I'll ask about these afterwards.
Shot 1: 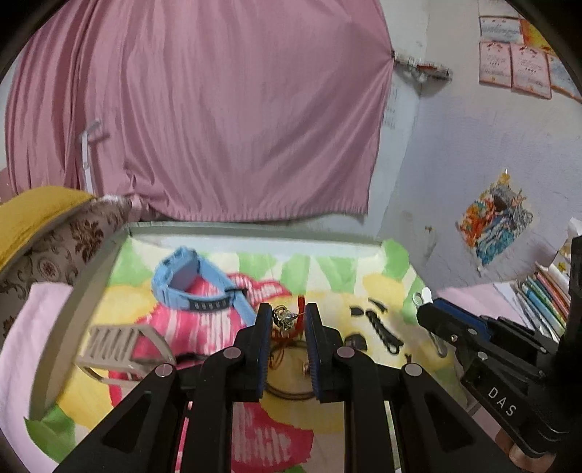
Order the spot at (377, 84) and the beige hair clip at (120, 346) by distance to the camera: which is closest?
the beige hair clip at (120, 346)
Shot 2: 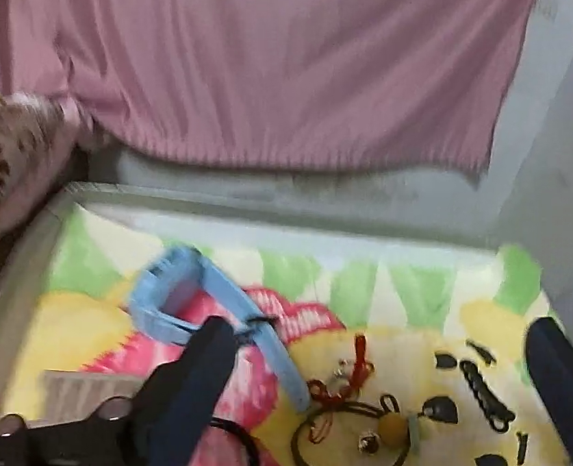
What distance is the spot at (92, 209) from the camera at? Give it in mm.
280 millimetres
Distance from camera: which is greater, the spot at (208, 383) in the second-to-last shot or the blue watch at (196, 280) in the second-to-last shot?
the blue watch at (196, 280) in the second-to-last shot
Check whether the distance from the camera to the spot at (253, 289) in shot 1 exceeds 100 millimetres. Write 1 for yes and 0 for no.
1
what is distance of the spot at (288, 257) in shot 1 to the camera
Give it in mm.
268 millimetres
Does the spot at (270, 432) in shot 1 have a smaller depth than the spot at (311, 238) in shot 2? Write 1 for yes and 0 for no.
1
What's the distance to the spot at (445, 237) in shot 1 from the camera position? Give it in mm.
866 millimetres
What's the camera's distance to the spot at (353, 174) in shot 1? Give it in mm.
1102 millimetres
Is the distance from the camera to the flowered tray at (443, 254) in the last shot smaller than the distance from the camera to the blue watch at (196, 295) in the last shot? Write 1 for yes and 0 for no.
0
